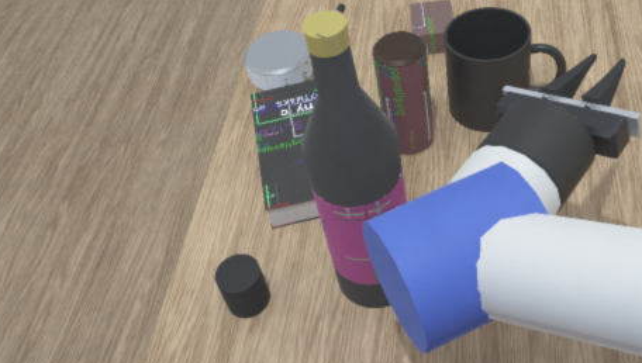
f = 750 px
What's the z-distance of the mug near (489, 76) from the camera?
about 75.5 cm
Quick one: the can near (278, 59) or the bottle near (348, 158), which is farther out from the camera?
the can
How far is the box near (431, 23) from where the picture was taken?
about 90.3 cm
Tell me how far it is between the mug near (489, 76) and the point at (397, 92).
about 9.7 cm
quick q: the point at (539, 21) farther from cam than the point at (385, 62)?
yes
Depth reading at the point at (299, 113)?
about 84.1 cm
Roughly how far is the box near (431, 23) from the point at (385, 62) in the actual scene?
about 21.1 cm
Which has more distance from the camera: the point at (552, 260) or the point at (173, 186)?
the point at (173, 186)
